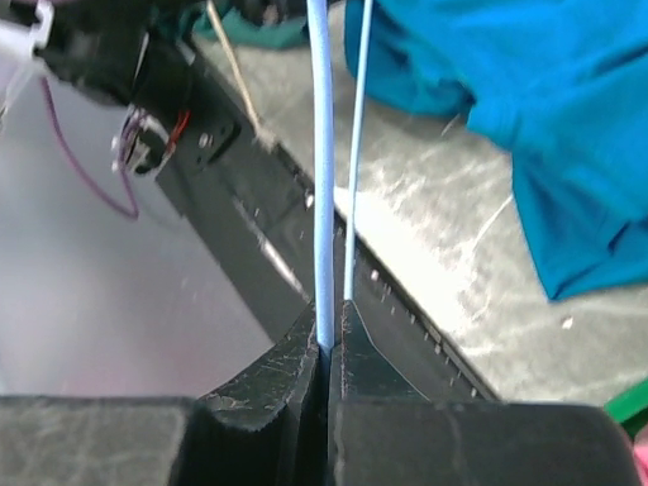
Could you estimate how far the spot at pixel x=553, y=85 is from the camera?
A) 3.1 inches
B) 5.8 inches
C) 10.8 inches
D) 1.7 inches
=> C
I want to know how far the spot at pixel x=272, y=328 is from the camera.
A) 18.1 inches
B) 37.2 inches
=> A
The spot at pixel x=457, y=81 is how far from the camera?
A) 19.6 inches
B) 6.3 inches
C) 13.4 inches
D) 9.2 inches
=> C
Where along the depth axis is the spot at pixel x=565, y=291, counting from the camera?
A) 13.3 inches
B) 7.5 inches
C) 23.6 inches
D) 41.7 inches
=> A
